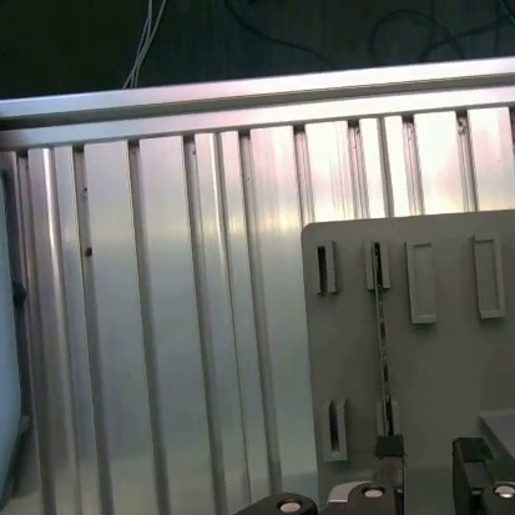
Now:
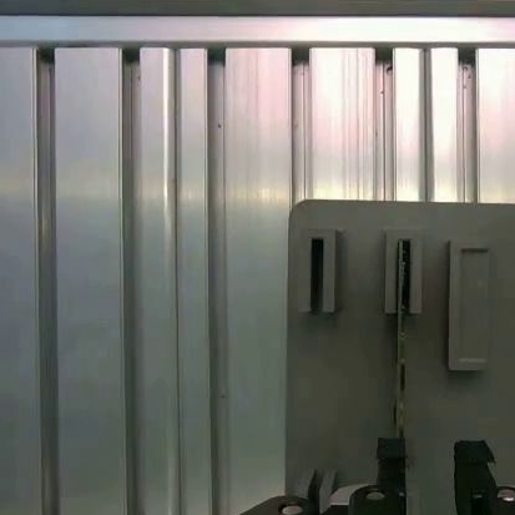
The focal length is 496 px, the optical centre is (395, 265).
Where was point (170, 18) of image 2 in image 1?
[211, 113]
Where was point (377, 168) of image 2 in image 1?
[355, 198]
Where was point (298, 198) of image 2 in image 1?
[305, 222]
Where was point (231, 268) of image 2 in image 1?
[265, 272]
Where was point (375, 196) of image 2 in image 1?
[356, 216]
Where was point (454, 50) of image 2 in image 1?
[399, 117]
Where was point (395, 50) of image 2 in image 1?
[360, 120]
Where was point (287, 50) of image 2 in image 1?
[289, 127]
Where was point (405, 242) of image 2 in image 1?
[376, 244]
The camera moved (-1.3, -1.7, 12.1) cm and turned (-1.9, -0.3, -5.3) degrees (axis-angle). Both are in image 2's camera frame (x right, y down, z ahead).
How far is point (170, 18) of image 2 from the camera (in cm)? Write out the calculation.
In image 1: (211, 113)
Lens distortion: small
Corrected for the turn = (211, 113) rotated by (1.9, 0.3, 5.3) degrees = (228, 79)
Parallax in y = 79 - 18 = 61 px
Pixels from centre = 79 - 265 = -186 px
Depth = (focal length * move down - pixels from centre * move ahead) / parallax = (496 * (-1.7) - (-186) * 12.1) / 61 = (-843.2 - (-2250.6)) / 61 = 1407.4 / 61 = 23.1 cm
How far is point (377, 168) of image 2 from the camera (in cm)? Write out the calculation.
In image 1: (355, 198)
Lens distortion: small
Corrected for the turn = (355, 198) rotated by (1.9, 0.3, 5.3) degrees = (365, 178)
Parallax in x = 365 - 377 = -12 px
Pixels from centre = 365 - 395 = -30 px
Depth = (focal length * move right - pixels from centre * move ahead) / parallax = (496 * (-1.3) - (-30) * 12.1) / (-12) = (-644.8 - (-363)) / (-12) = -281.8 / (-12) = 23.5 cm
